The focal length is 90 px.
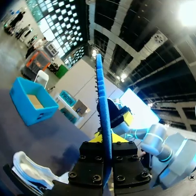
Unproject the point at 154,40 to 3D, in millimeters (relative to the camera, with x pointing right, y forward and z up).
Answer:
(2410, 2631, 2682)

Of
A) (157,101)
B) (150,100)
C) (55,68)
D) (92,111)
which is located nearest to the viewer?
(92,111)

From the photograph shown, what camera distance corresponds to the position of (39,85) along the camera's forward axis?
27.84 inches

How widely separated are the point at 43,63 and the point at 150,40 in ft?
14.97

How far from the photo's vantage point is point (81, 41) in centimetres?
671.3

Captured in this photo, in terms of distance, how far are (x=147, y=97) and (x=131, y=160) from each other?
282.73 inches

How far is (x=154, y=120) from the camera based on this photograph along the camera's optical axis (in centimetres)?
157.5

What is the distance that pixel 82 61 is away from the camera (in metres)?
2.72

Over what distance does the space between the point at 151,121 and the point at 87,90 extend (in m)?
1.87

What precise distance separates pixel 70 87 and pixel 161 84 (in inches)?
198.18

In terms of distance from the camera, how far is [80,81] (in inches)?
101.86

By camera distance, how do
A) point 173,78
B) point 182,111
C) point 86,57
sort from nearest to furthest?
point 173,78, point 182,111, point 86,57

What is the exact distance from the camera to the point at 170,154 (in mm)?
331

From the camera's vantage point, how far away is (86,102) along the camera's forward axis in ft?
8.01

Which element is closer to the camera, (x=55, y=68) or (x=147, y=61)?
(x=147, y=61)

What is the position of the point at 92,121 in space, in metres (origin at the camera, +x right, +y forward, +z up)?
(-0.149, 2.315, -0.653)

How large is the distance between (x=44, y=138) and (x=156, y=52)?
496.2 centimetres

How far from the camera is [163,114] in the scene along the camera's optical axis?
5356 millimetres

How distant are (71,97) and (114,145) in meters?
1.97

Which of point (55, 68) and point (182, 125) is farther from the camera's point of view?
point (55, 68)

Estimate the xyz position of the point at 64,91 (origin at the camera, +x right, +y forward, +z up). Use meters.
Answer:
(-0.771, 1.863, 0.144)

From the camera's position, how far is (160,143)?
0.34 metres

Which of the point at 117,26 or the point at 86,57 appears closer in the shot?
the point at 117,26
